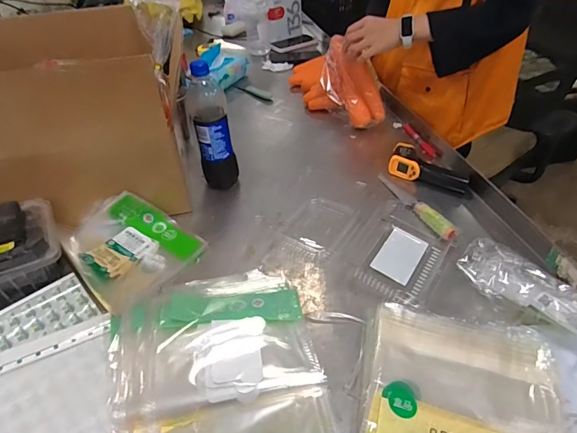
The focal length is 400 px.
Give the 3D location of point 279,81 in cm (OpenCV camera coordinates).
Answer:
(-2.8, -39.8, 119.8)

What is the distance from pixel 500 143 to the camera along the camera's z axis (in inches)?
56.07

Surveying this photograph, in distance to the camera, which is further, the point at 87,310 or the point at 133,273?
the point at 133,273

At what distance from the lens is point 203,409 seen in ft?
1.495

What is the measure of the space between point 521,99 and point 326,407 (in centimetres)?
169.5

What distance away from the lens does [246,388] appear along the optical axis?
469mm

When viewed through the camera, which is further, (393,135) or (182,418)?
(393,135)

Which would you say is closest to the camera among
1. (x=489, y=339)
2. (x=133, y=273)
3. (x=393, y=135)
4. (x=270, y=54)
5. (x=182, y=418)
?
(x=182, y=418)

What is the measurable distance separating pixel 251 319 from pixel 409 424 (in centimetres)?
22.3

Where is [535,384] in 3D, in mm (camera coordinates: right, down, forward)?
(280, 191, 460)

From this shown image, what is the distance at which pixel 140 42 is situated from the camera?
776mm

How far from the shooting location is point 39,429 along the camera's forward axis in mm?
455

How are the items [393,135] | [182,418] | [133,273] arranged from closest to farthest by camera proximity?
[182,418] → [133,273] → [393,135]

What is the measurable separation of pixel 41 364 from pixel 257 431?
28.9cm

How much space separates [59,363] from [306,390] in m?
0.316

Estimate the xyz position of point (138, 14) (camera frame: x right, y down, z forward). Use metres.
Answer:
(-0.268, -0.362, 0.723)

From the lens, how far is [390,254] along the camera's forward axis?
640mm

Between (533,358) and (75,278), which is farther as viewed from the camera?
(75,278)

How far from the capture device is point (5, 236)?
549 millimetres

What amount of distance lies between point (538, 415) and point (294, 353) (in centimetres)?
27.4

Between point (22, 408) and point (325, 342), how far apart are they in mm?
368

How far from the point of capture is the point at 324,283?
2.006 ft

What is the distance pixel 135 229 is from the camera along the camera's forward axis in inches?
27.90
